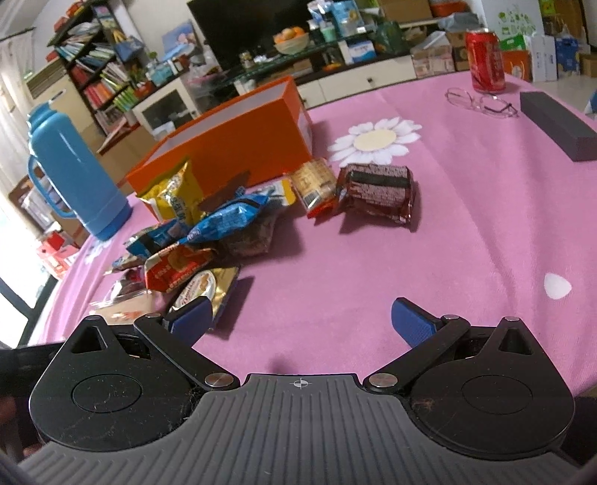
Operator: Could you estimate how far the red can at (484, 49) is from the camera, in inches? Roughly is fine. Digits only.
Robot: 12
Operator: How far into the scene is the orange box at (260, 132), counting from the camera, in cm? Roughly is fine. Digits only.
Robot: 33
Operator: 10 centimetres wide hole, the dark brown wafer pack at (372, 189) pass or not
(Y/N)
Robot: Y.
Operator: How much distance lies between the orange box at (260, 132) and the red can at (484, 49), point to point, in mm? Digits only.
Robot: 384
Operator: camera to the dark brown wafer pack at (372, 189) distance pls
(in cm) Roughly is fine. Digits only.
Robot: 23
